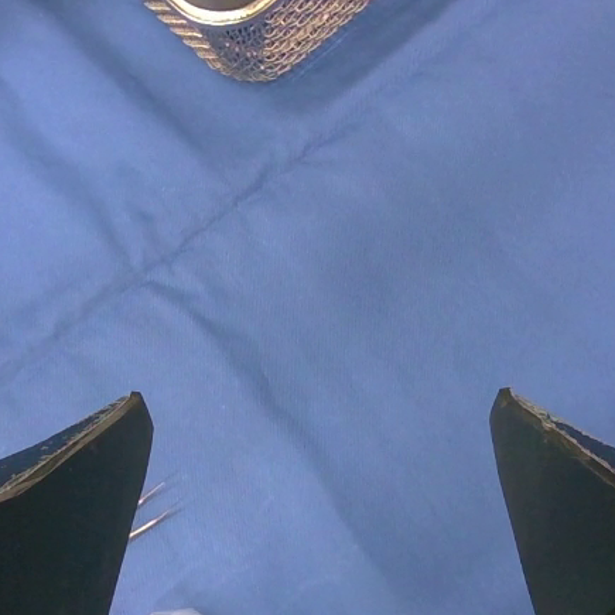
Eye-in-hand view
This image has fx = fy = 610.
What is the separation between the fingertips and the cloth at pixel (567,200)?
19.7 cm
